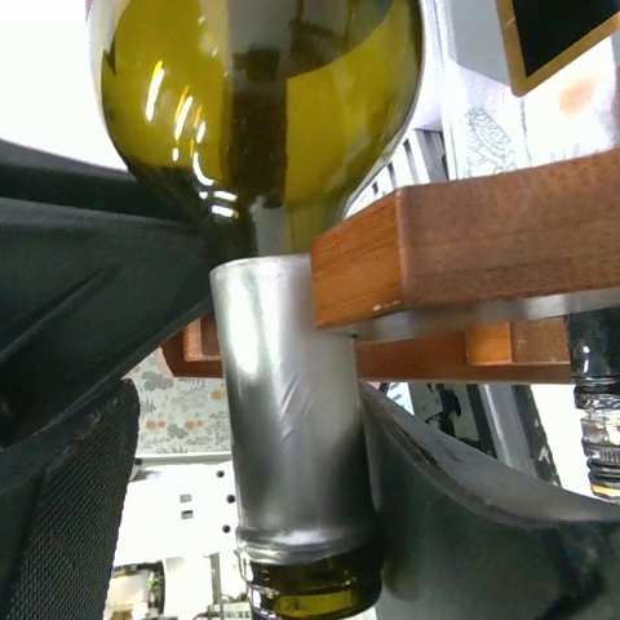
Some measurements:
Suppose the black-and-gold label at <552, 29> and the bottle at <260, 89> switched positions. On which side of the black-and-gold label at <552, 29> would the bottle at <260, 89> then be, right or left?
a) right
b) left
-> a) right
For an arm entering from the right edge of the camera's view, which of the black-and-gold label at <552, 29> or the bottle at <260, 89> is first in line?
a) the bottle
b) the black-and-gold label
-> b) the black-and-gold label
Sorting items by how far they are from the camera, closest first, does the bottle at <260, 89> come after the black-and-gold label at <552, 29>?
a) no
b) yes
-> a) no
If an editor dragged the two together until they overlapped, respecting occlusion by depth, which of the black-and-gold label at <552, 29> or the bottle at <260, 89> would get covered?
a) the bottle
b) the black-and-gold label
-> b) the black-and-gold label
